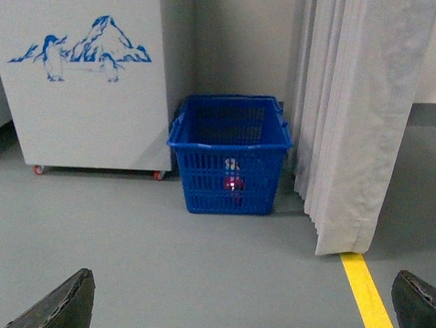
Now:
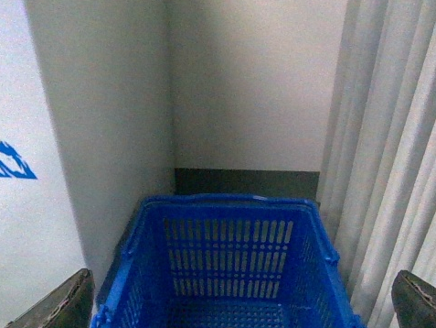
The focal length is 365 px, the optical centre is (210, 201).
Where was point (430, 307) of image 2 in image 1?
on the gripper
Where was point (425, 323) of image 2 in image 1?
on the gripper
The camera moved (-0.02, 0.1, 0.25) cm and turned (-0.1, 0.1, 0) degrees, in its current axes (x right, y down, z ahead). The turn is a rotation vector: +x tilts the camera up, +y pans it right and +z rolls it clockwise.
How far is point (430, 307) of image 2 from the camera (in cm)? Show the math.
Match in image 1: it moves with the camera, so can't triangulate
Depth by eye ≈ 8.3 cm
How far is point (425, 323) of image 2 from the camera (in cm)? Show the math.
Match in image 1: it moves with the camera, so can't triangulate
Depth by eye ≈ 8.6 cm
